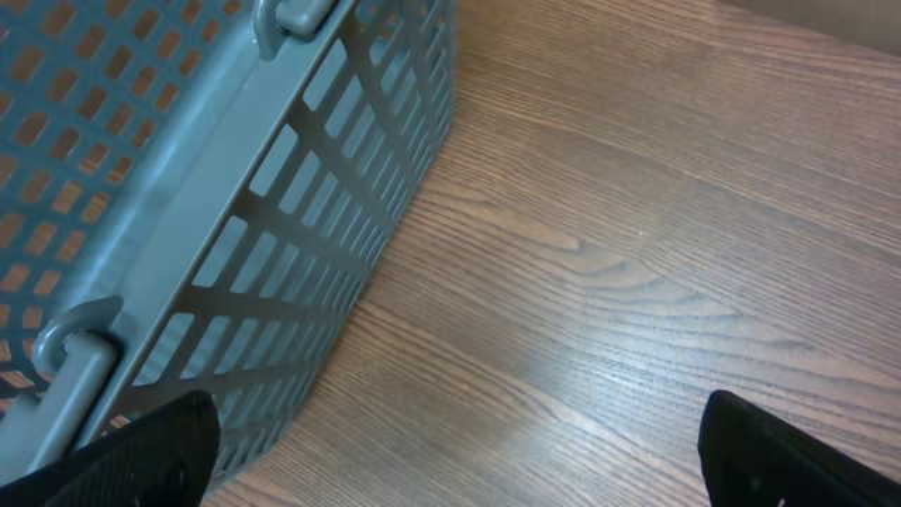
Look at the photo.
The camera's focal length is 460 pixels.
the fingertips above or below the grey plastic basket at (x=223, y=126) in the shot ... below
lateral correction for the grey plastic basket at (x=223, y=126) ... left
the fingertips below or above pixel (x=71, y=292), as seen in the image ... below
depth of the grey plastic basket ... 131 millimetres
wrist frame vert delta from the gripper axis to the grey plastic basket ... up by 48 millimetres
